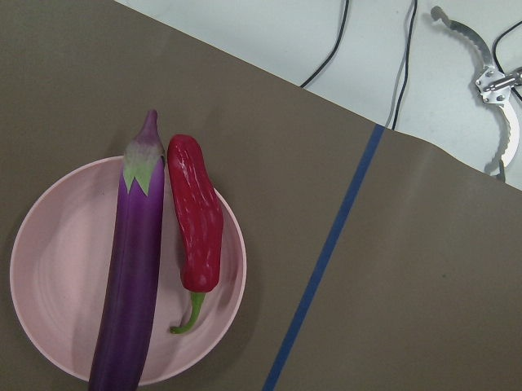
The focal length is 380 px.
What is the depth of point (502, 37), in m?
0.512
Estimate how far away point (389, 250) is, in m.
0.376
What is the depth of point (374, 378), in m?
0.364
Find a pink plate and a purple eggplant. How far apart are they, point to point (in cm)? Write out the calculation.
Pink plate: at (60, 257), depth ~ 34.5 cm
Purple eggplant: at (126, 327), depth ~ 29.7 cm
Difference across the image ~ 9.0 cm
Depth difference = 34.5 - 29.7 = 4.8 cm
Total distance = sqrt(difference across the image**2 + depth difference**2) = sqrt(9.0**2 + 4.8**2) = 10.2 cm
